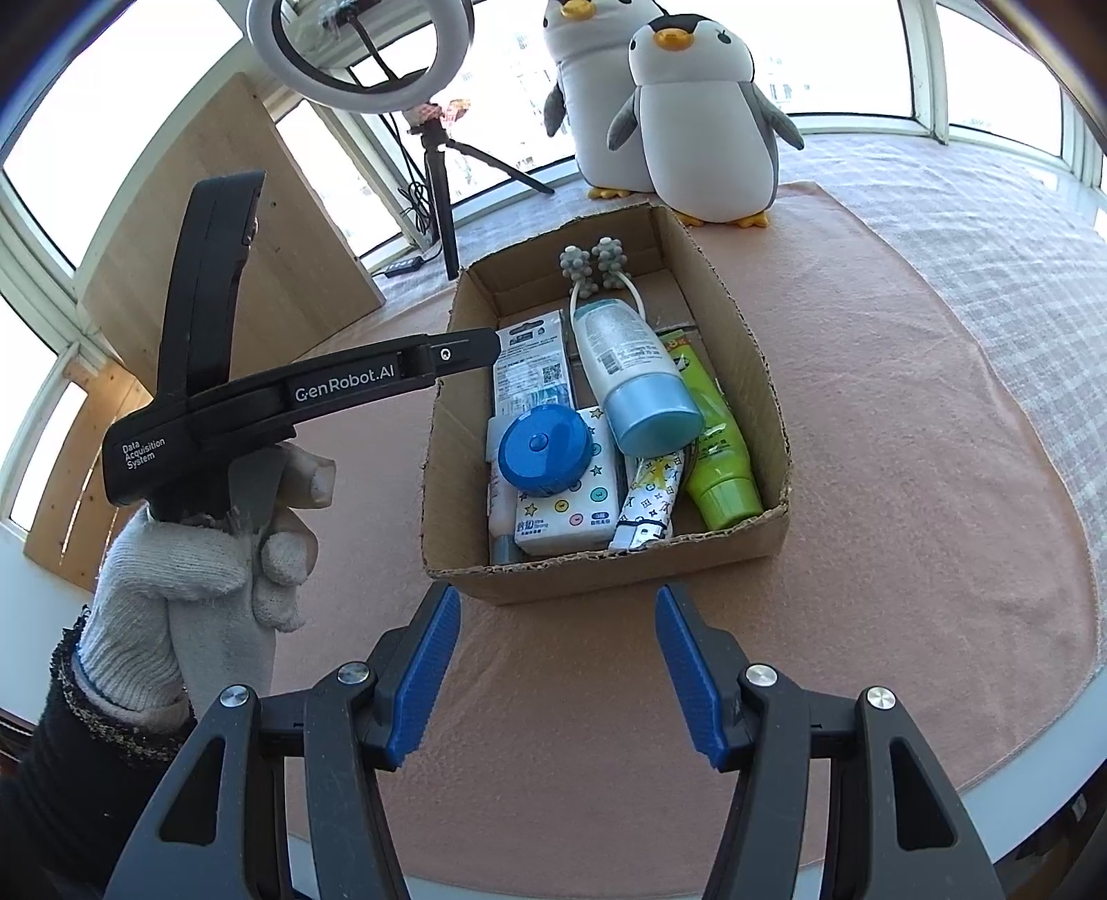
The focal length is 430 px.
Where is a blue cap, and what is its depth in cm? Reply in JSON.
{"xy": [547, 445], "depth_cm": 21.2}
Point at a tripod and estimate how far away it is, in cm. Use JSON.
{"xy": [436, 142], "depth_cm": 35.5}
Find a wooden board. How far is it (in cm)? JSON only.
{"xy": [305, 286], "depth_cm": 45.0}
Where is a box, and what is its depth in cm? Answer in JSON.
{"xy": [513, 286], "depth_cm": 33.2}
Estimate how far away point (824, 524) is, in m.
0.19
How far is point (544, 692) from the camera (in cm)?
20.2
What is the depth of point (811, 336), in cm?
24.0
